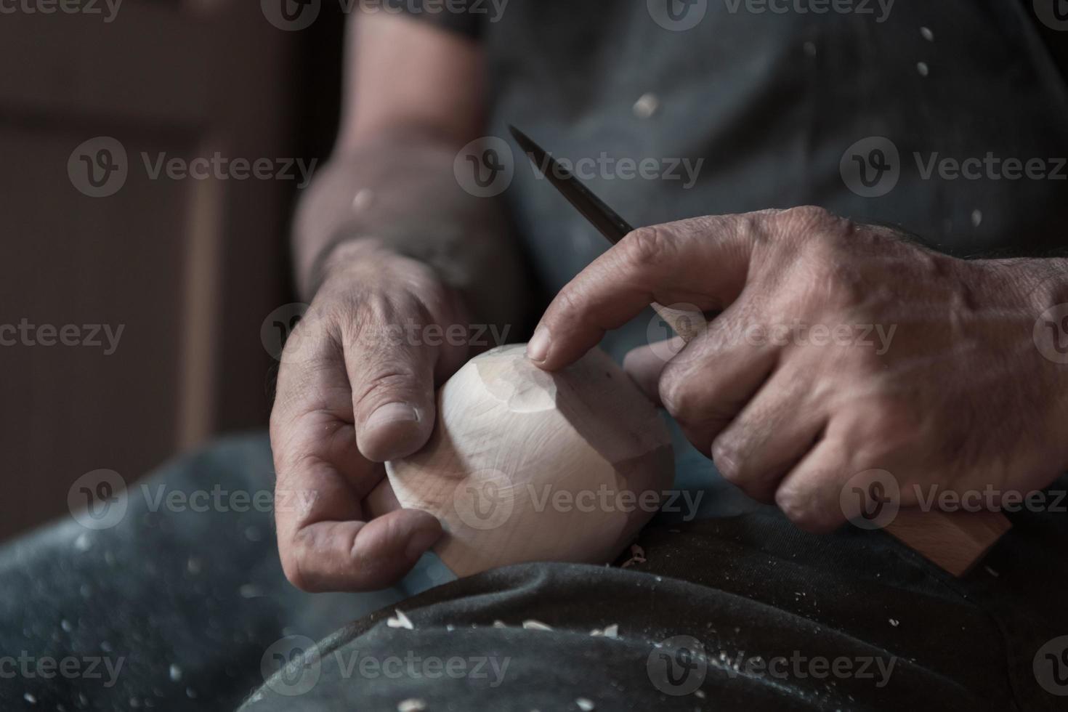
Operator: How wide does the wooden block @ column 537, row 462 measure in centimetres? Use a full sentence.
Robot: To grasp the wooden block @ column 537, row 462, the gripper must open about 9.0 centimeters.
Operator: Need depth of the wooden block @ column 537, row 462 from the camera. Report lengths in centimetres. Use a full sentence.
Robot: The wooden block @ column 537, row 462 sits 42.9 centimeters from the camera.
